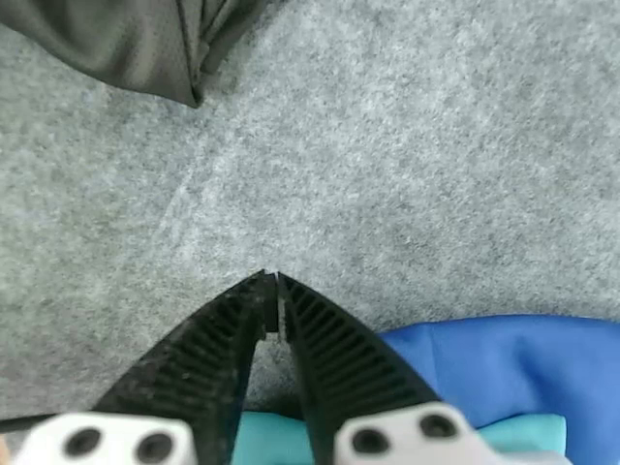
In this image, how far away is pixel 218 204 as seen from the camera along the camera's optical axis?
6.18 inches

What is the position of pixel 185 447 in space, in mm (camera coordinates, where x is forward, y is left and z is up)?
(70, 19, -35)

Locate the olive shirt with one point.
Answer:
[117,40]

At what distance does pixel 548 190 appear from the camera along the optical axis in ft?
0.581

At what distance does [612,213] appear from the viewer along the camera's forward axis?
0.186m

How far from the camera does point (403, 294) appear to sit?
0.599 ft

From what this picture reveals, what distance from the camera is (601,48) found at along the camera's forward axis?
0.525ft

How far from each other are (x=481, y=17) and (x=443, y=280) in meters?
0.099

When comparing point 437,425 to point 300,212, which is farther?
point 300,212

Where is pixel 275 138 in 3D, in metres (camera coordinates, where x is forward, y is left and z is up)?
(0.152, 0.010, 0.030)

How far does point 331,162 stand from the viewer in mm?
158

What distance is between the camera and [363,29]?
14.4 cm

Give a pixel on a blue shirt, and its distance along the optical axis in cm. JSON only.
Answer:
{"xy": [523, 372], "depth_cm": 16.8}

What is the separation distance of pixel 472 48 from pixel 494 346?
0.109m

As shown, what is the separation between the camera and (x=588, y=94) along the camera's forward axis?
0.166m

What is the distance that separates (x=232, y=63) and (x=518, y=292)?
15.0 centimetres

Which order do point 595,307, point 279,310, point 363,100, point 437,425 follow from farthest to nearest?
1. point 595,307
2. point 363,100
3. point 279,310
4. point 437,425

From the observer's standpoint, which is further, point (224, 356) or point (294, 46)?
point (294, 46)

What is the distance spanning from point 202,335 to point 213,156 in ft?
0.229
